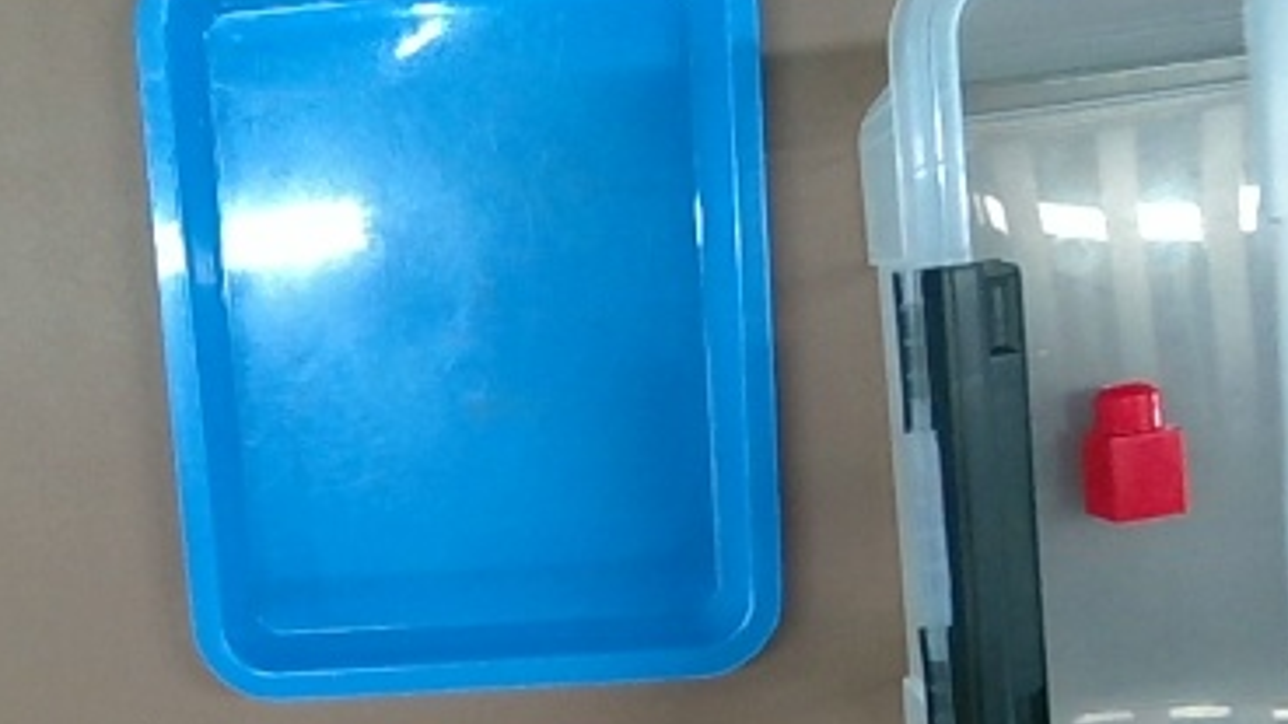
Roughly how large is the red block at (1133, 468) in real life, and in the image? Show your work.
Actual size ~ 5.9 cm
Opposite edges: (1127, 383), (1138, 519)
Size in pixels = sqrt((1138 - 1127)**2 + (519 - 383)**2) = 136 px
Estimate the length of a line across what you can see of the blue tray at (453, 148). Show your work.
Actual size ~ 26.6 cm
Opposite edges: (161, 316), (769, 284)
Size in pixels = sqrt((769 - 161)**2 + (316 - 284)**2) = 609 px
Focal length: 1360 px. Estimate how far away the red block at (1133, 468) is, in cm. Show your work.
Depth = focal length * actual size / size in pixels = 1360 * 5.9 / 136 = 59.0 cm
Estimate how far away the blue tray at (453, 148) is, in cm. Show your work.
Depth = focal length * actual size / size in pixels = 1360 * 26.6 / 609 = 59.4 cm
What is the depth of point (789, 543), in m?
0.621
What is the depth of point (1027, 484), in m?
0.449
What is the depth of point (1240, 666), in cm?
61.7
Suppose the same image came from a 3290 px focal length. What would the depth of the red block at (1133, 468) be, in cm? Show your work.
Depth = focal length * actual size / size in pixels = 3290 * 5.9 / 136 = 142.7 cm
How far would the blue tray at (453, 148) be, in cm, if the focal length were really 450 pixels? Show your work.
Depth = focal length * actual size / size in pixels = 450 * 26.6 / 609 = 19.7 cm
